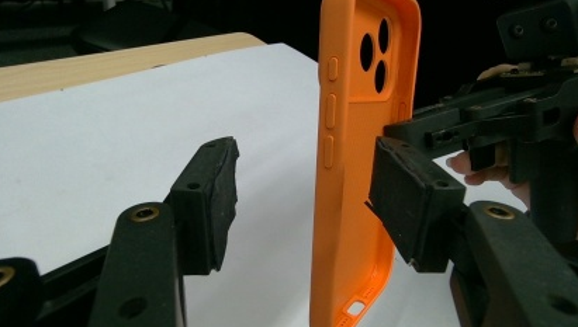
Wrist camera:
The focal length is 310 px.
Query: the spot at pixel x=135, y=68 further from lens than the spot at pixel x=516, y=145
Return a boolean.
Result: true
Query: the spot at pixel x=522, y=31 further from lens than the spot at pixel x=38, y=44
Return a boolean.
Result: false
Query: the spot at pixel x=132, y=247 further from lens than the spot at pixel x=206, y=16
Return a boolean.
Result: false
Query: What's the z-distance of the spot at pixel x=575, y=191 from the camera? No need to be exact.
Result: around 19 cm
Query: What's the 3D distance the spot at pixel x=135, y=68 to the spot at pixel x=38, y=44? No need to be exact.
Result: around 147 cm
